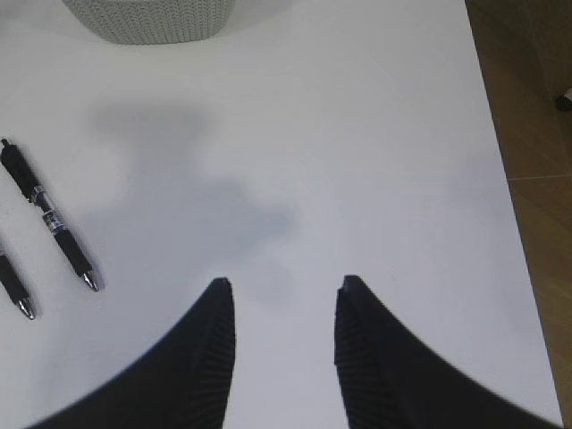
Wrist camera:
> Distance from the end of the fingers to the black pen @ (12, 160), please.
12.7 inches in a straight line.
